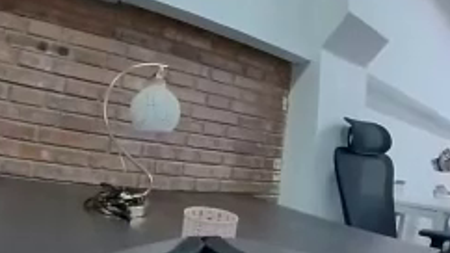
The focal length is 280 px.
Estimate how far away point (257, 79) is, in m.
1.335
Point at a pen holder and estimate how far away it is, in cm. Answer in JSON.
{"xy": [209, 220], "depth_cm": 41.1}
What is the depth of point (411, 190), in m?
2.024
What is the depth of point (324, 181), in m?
1.215
